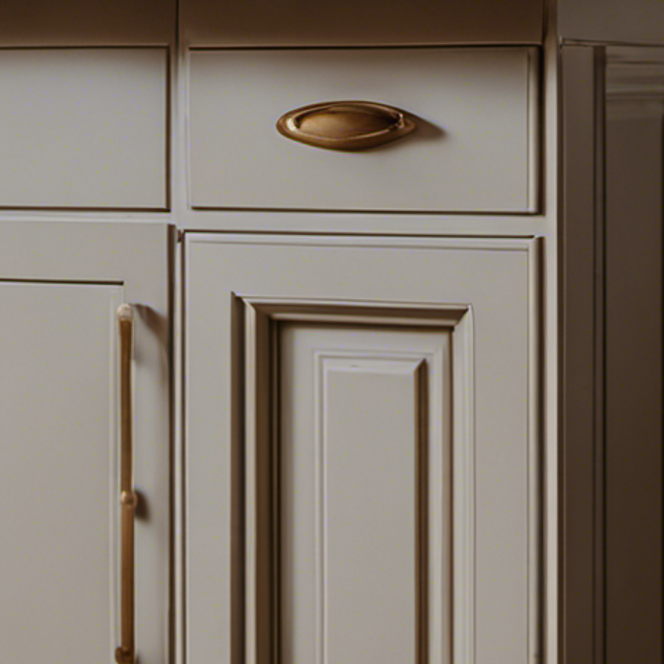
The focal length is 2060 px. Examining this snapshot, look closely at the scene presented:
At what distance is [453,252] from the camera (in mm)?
1674

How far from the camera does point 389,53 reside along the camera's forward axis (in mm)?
1684

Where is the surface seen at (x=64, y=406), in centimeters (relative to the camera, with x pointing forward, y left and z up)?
(180, 23, -7)

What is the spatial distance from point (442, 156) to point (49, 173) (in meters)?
0.35

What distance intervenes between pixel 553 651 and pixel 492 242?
33 cm

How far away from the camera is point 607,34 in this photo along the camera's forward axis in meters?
1.78

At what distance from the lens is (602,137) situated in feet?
5.79

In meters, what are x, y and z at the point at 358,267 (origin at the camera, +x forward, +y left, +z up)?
(1.70, -0.02, 0.05)

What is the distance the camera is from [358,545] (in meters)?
1.72

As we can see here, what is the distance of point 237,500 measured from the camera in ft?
5.74

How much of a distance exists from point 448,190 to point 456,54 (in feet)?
0.36

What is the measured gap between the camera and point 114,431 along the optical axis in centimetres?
179

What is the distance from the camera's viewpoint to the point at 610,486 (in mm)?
1822

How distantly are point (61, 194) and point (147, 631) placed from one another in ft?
1.27

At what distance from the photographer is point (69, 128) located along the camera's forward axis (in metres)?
1.78

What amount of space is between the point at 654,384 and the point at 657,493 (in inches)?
4.1

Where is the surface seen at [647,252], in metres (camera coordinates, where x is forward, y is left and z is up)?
(1.92, -0.29, 0.07)

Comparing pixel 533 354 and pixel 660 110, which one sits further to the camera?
pixel 660 110

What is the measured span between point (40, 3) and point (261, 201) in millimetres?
269
